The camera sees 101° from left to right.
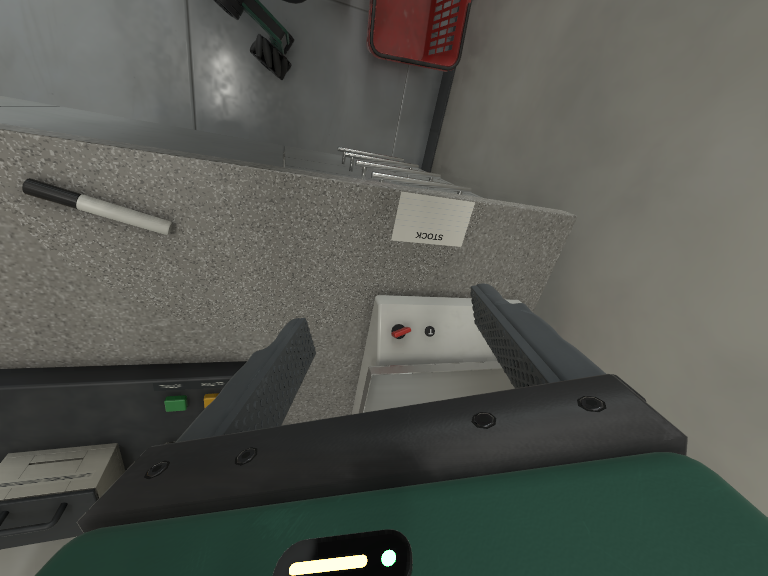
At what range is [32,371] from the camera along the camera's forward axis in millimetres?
441

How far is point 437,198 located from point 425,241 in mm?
70

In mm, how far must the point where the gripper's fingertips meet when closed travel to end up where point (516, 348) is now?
85

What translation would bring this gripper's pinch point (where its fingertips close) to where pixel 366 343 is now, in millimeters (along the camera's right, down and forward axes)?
(-34, 79, 378)

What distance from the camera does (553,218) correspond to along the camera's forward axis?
0.567 metres

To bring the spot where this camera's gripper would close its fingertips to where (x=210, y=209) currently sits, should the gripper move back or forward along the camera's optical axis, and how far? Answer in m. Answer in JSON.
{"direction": "forward", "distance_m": 0.228}

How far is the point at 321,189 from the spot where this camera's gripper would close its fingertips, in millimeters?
310

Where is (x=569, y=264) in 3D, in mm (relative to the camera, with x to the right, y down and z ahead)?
(392, -50, 674)

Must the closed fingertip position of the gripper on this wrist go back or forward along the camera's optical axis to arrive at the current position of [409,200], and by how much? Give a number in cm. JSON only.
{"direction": "forward", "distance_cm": 29.4}

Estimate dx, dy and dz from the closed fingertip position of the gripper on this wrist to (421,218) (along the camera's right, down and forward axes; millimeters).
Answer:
(55, -128, 314)

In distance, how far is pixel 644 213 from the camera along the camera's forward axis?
21.26 inches

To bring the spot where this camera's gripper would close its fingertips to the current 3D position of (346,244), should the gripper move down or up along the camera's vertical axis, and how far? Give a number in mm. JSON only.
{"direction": "up", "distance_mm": 85}

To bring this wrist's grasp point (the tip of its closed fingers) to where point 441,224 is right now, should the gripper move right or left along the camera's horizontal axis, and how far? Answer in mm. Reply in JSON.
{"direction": "right", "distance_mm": 89}

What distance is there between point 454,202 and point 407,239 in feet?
0.305

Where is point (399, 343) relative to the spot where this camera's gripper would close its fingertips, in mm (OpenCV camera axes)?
(21, 71, 330)

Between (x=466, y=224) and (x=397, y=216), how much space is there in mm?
122

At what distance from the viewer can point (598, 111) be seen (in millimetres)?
626

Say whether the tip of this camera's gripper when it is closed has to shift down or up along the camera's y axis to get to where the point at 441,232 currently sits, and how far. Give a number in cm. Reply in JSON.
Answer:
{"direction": "up", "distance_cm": 10.9}

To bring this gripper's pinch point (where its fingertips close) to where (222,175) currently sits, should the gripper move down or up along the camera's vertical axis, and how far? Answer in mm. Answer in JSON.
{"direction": "up", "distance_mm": 159}

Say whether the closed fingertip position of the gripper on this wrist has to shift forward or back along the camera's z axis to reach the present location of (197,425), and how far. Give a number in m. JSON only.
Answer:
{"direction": "back", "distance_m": 0.083}
